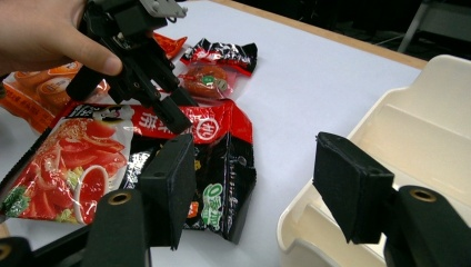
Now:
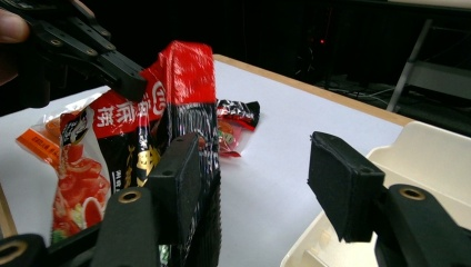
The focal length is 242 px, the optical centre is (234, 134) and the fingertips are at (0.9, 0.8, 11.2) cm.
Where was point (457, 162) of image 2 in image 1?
out of view
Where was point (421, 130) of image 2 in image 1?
[449, 66]
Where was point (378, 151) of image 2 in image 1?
[392, 94]
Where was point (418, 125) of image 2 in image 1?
[445, 59]
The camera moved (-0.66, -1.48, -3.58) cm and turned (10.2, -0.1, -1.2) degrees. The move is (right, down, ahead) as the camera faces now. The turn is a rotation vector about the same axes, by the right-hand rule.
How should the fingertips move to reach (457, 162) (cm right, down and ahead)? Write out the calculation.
Same point in image 1: out of view, so can't triangulate
Estimated depth ≈ 24.8 cm
Right of the camera ≈ 23.0 cm
Down from the camera ≈ 3.0 cm
Offset = (right, down, depth) - fingertips = (23.0, 3.0, 24.8) - (0.9, 0.8, 11.2) = (22.1, 2.2, 13.6) cm
Between the fingers? no
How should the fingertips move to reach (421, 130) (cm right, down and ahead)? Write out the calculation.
Same point in image 1: (449, 66)
Lens distortion: small
Corrected for the turn = (449, 66) rotated by (-10.2, 0.1, 1.2) degrees = (444, 115)
Parallax in x = 444 - 421 = 23 px
Pixels from centre = 444 - 234 = 210 px
Depth = (focal length · move right - pixels from centre · move ahead) / parallax = (242 · (-0.66) - 210 · (-3.58)) / 23 = (-159.72 - (-751.8)) / 23 = 592.08 / 23 = 25.7 cm
Right of the camera ≈ 20.1 cm
Down from the camera ≈ -0.4 cm
Offset = (right, down, depth) - fingertips = (20.1, -0.4, 25.7) - (0.9, 0.8, 11.2) = (19.2, -1.2, 14.5) cm
Between the fingers? no
